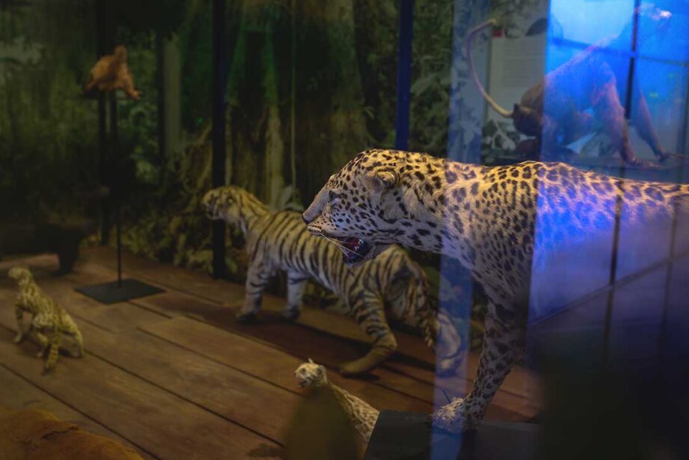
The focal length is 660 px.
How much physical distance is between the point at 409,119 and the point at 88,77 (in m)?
2.15

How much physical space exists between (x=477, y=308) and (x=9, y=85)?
2.83 m

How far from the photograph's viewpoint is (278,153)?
289 cm

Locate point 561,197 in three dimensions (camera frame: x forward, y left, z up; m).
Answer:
(0.99, -0.33, 0.05)

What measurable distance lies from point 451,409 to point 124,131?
118 inches

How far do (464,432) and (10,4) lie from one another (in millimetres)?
3047

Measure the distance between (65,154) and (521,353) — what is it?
3199mm

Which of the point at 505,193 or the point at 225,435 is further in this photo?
the point at 225,435

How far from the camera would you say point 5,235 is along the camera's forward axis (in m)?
3.20

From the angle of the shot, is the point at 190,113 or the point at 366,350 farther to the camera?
the point at 190,113

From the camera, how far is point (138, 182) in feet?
12.2

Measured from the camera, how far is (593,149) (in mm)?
1352

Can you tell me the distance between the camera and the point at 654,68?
1.10m

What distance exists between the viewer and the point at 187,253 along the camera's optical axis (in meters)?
3.55

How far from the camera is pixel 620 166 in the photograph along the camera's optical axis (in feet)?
4.01

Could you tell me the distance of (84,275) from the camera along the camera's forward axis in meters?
3.27

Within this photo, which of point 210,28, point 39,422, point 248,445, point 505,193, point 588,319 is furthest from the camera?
point 210,28

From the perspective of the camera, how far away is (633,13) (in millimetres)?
1091

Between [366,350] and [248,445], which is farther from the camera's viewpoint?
[366,350]

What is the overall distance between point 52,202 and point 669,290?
342cm

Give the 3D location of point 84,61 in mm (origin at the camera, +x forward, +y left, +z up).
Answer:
(3584, 1426, 925)

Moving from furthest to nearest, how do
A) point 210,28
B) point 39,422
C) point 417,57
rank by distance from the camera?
1. point 210,28
2. point 417,57
3. point 39,422

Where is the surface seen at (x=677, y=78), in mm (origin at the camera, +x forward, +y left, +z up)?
(1046, -530, 241)
